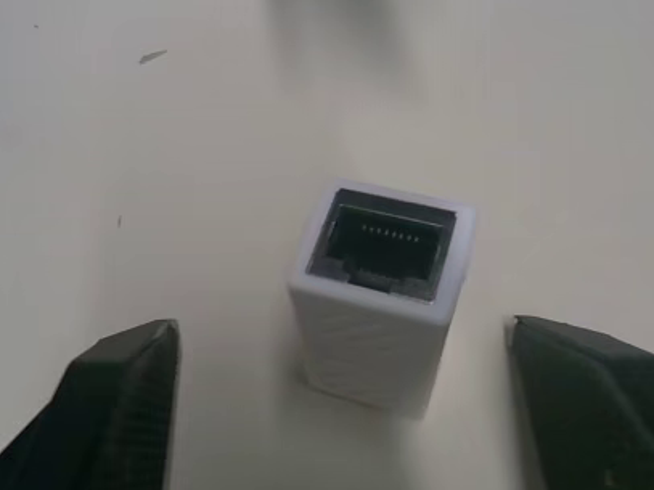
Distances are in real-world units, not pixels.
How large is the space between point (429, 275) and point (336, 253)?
0.041 ft

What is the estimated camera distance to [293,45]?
0.148 m

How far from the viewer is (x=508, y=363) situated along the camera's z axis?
0.345ft

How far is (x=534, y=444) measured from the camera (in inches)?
3.82

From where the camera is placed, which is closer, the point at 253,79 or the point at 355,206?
the point at 355,206

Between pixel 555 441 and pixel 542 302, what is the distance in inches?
1.12

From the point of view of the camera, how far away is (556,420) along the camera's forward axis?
3.47 inches

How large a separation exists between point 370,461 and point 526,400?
1.04 inches

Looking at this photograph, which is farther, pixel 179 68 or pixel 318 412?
pixel 179 68

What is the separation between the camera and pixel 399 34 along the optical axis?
151 millimetres

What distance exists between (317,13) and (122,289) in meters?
0.082

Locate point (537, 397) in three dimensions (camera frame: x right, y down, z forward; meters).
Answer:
(0.031, 0.023, 0.095)

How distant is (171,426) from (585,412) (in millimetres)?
61

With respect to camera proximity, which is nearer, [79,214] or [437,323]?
[437,323]

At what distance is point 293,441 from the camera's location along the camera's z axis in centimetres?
9.8

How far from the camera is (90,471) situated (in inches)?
2.44

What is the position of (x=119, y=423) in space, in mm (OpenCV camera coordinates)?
(-23, 20, 70)

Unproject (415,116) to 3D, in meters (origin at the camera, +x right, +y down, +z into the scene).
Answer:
(0.019, -0.027, 0.139)

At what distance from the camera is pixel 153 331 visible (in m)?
0.093

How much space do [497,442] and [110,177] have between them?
3.55 inches

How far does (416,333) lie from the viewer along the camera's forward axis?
80mm
